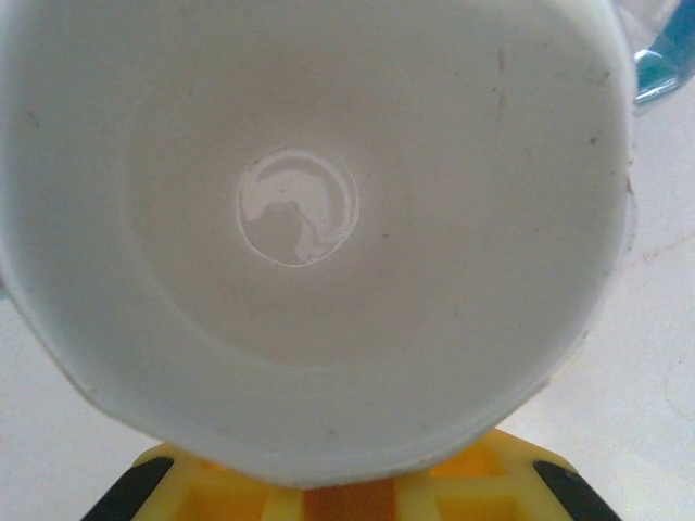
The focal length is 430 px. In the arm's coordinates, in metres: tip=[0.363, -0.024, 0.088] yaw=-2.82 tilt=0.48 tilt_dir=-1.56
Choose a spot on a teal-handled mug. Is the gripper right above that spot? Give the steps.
Teal-handled mug: at (312, 233)
Going straight down, the gripper lands at: (320, 345)
Offset right in the picture ≈ -0.005 m
Offset up in the picture ≈ 0.042 m
Picture right, in the arm's axes = (cos(yaw), sin(yaw)) = (cos(-2.82), sin(-2.82)) = (-0.949, -0.316)
Picture up, in the arm's axes = (-sin(yaw), cos(yaw)) = (0.316, -0.949)
Move = offset right × picture right + offset up × picture up = -0.005 × (-0.949, -0.316) + 0.042 × (0.316, -0.949) = (0.018, -0.038) m
New position = tip + move = (0.363, -0.024) + (0.018, -0.038) = (0.381, -0.062) m
Length of the move = √(0.018² + (-0.038)²) = 0.042 m
Lined up (within 0.02 m)? 0.042 ≥ 0.02, so no
